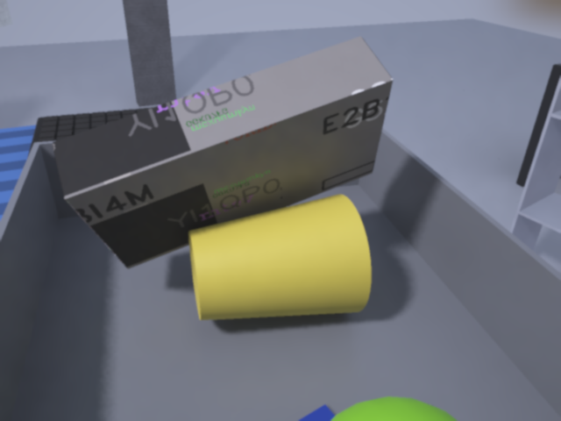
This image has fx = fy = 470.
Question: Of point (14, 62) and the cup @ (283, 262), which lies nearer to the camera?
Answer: That's the cup @ (283, 262).

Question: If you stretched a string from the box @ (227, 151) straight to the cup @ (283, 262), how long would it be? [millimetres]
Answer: Roughly 73 mm in a straight line.

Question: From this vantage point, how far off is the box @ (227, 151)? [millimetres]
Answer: I'd estimate 253 mm.

